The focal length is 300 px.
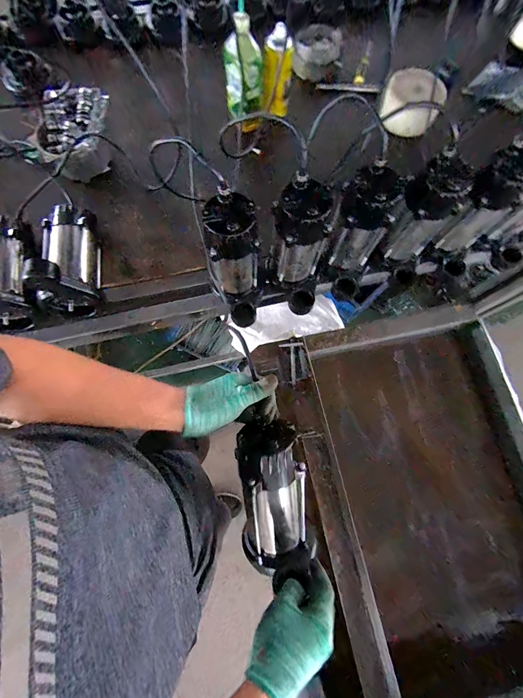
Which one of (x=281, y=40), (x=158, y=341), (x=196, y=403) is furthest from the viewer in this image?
(x=158, y=341)

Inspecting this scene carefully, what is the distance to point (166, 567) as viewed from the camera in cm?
32.7

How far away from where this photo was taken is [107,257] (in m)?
0.692

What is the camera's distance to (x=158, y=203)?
758 mm

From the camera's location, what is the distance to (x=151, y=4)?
85.3 centimetres

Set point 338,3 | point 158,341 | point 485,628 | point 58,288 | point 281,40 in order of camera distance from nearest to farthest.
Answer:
1. point 58,288
2. point 485,628
3. point 281,40
4. point 338,3
5. point 158,341

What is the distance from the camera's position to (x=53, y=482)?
0.225 m

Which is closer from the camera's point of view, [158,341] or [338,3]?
[338,3]

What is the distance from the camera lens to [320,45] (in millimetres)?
816

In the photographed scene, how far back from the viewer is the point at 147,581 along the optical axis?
293mm

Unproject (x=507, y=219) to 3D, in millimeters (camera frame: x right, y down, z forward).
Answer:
(517, -272, 629)

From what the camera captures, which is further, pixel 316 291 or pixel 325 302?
pixel 325 302

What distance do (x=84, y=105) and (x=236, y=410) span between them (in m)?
0.804

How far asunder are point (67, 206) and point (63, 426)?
51.1 centimetres

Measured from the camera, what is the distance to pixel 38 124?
72.9cm

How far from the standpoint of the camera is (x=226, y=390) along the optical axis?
0.387 metres

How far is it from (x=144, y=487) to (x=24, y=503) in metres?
0.161

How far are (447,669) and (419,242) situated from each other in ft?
2.778

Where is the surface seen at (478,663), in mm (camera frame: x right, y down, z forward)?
(415, 600, 572)

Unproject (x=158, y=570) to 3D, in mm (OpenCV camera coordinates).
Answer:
(-108, 232, 313)

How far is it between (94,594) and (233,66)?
967 mm

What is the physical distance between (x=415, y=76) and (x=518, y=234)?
476 mm

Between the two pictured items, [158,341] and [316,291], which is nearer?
[316,291]
